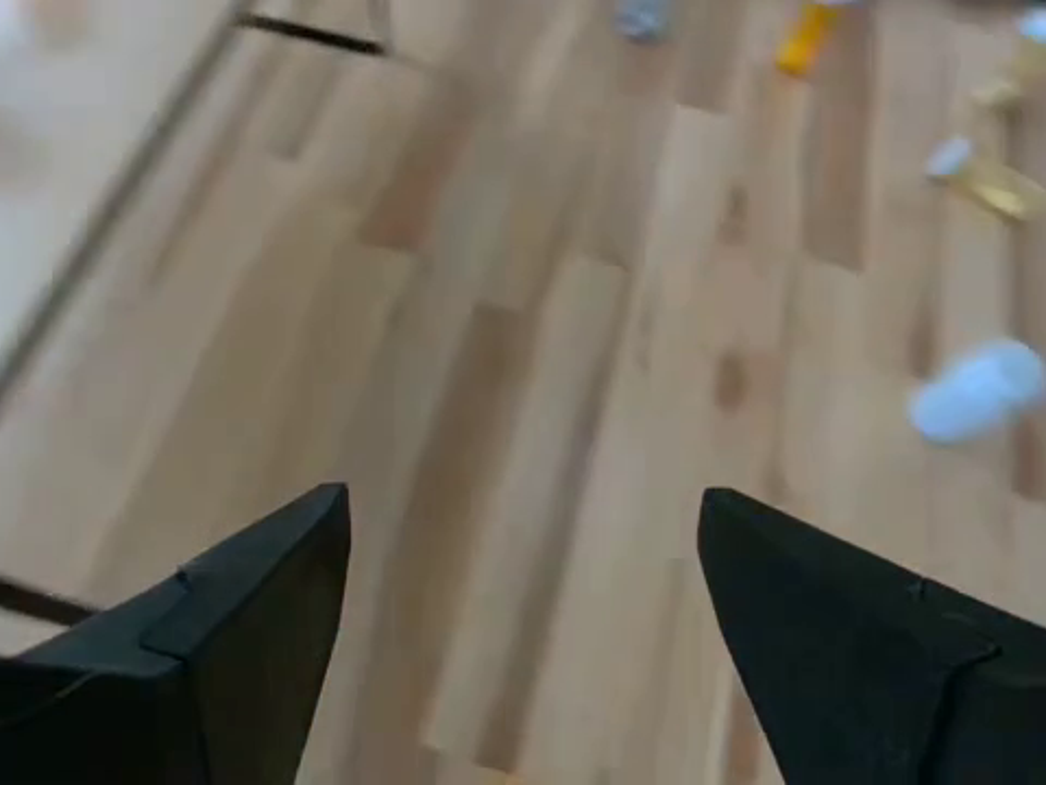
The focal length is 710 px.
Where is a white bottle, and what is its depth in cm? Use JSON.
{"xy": [990, 384], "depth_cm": 33.9}
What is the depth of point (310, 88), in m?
0.476
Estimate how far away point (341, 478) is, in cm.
36.7
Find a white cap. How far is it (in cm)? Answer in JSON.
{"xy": [953, 153], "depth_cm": 45.9}
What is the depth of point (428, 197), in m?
0.442
